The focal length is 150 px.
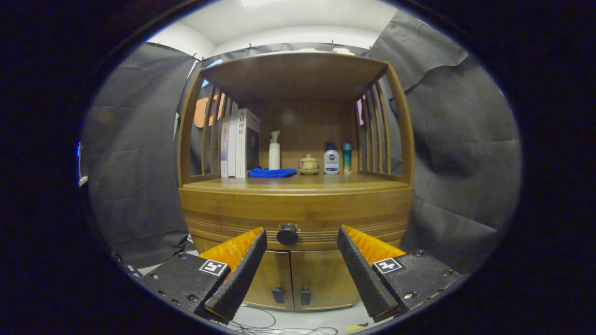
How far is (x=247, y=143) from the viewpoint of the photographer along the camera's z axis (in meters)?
0.479

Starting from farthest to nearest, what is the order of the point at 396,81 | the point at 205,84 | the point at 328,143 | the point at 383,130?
1. the point at 205,84
2. the point at 328,143
3. the point at 383,130
4. the point at 396,81

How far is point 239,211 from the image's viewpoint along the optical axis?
0.902 feet

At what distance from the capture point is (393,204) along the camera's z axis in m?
0.267

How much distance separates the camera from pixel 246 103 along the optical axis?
57.8cm

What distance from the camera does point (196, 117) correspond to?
2.905ft

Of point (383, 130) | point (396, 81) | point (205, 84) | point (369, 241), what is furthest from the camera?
point (205, 84)

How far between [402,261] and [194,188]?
0.382 metres

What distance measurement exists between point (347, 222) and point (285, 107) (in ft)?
1.851

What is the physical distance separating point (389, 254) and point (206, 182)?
0.429 metres

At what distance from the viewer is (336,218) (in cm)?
27.2

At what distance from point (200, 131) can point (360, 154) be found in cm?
109.3

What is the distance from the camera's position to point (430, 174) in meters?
0.582

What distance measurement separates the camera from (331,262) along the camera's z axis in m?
0.269

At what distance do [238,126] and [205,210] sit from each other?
1.067 ft

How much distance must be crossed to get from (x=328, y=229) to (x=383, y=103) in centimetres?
40.9

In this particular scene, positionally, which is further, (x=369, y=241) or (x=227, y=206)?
(x=227, y=206)

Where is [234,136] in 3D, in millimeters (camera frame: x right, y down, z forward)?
(-227, -129, 456)

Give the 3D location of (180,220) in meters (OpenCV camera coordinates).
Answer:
(-1.030, 0.500, 0.871)

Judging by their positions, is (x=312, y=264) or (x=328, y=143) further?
(x=328, y=143)

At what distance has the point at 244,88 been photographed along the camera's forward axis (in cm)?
43.7

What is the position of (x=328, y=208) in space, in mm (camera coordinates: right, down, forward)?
(48, 85, 271)
